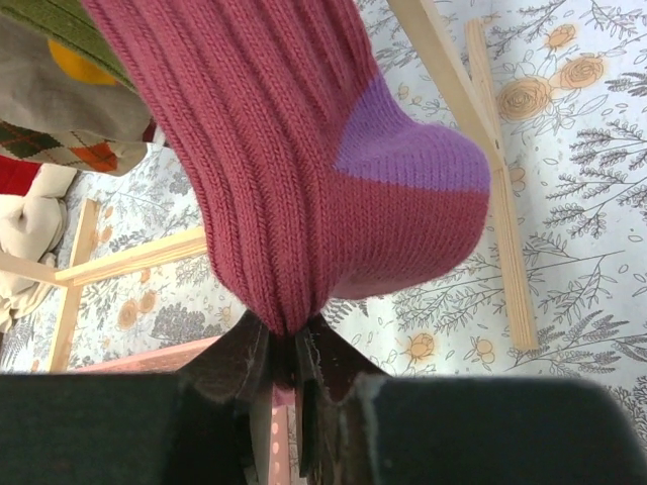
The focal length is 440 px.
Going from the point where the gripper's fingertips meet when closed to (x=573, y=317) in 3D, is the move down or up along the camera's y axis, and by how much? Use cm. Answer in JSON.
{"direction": "down", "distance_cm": 2.8}

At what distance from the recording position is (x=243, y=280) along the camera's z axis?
0.365 feet

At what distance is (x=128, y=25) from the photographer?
0.095m

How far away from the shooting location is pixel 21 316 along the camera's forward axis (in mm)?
698

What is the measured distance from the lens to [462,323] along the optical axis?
0.323 metres

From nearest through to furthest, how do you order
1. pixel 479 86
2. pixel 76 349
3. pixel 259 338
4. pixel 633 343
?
pixel 259 338 → pixel 633 343 → pixel 479 86 → pixel 76 349

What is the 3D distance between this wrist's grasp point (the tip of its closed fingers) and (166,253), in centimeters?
40.6

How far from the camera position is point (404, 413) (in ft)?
0.109

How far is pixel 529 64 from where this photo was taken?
36.2 cm

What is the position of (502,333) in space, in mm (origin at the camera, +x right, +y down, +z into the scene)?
(121, 62, 307)

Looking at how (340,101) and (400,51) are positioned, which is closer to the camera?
(340,101)

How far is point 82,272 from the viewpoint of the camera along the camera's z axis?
574 millimetres

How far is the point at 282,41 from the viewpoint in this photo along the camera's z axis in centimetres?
10.0

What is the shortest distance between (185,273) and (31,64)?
0.929 feet

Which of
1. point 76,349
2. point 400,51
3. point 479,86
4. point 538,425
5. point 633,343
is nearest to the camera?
point 538,425

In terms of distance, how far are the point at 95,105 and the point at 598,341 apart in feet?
1.225

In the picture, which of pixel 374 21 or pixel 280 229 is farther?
pixel 374 21

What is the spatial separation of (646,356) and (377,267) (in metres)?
0.230

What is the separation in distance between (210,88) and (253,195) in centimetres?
2.7

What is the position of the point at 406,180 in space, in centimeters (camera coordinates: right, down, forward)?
(2.1, -1.6, 11.6)

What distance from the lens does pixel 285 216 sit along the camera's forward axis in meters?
0.108

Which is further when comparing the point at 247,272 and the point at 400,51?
the point at 400,51

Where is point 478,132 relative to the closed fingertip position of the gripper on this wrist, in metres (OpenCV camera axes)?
(0.110, -0.089, 0.135)

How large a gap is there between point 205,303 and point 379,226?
39.2 cm

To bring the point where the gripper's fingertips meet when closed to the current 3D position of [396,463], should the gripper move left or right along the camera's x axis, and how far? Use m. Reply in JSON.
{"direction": "right", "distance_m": 0.019}

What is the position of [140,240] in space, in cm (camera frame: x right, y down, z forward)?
(-25.3, -0.2, 58.2)

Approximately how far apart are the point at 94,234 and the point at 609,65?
0.660 metres
